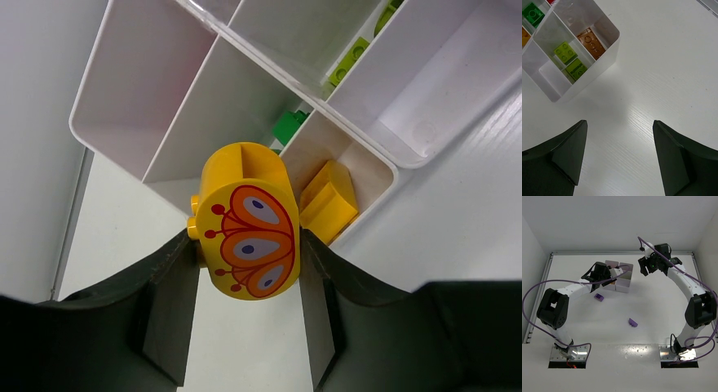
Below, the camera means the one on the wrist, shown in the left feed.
Question: I need the width of the yellow brick at <249, 224>. [m]
Answer: About 0.04 meters

Question: What's the z-distance of the yellow brick at <249, 224> from the camera? [m]
Answer: About 0.12 meters

Question: wondering how long the yellow brick at <249, 224> is
[m]
Answer: About 0.07 meters

